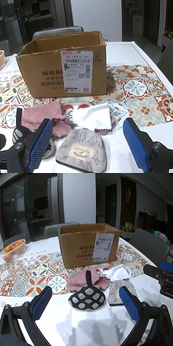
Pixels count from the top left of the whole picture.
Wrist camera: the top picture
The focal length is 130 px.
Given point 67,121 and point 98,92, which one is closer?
point 67,121

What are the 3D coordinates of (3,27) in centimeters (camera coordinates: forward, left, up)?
(144.8, 124.1, 87.7)

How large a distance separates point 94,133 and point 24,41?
1.789 metres

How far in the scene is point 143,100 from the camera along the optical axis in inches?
12.80

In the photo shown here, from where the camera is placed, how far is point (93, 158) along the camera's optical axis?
202mm

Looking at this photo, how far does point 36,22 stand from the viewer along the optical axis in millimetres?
3013

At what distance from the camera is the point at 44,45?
0.405 meters

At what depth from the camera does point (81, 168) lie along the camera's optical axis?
19.3 centimetres

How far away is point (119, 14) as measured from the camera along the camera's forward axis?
1.279 m

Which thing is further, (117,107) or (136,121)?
(117,107)

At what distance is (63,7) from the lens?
1.324 metres

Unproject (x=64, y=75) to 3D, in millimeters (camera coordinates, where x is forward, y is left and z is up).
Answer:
(315, 55, 28)

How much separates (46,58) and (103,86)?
0.164 m

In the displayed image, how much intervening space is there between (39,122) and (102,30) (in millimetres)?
1407

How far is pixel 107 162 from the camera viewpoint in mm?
208

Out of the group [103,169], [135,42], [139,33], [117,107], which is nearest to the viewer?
[103,169]

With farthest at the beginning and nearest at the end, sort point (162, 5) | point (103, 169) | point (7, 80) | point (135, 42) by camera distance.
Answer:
point (135, 42)
point (162, 5)
point (7, 80)
point (103, 169)

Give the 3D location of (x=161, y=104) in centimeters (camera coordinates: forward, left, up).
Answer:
(30.4, -20.5, -5.0)

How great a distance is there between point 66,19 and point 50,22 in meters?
1.973

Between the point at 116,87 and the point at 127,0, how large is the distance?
12.351ft

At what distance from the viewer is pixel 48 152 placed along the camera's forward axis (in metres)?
0.216

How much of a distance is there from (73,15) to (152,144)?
152.5 cm

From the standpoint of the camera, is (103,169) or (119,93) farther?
(119,93)
